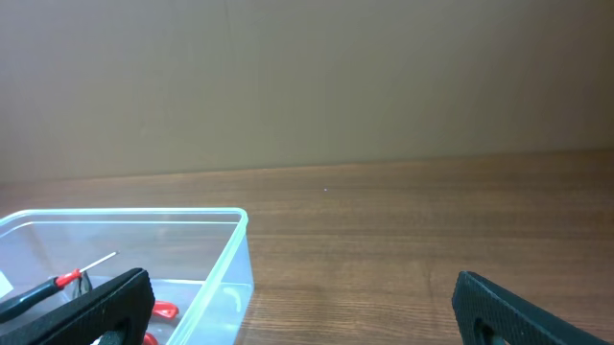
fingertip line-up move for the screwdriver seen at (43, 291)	left 0.294 meters, down 0.196 meters
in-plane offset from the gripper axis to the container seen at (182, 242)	left 0.139 meters, down 0.149 meters
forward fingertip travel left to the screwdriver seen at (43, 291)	0.185 meters
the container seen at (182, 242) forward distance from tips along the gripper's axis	0.214 meters
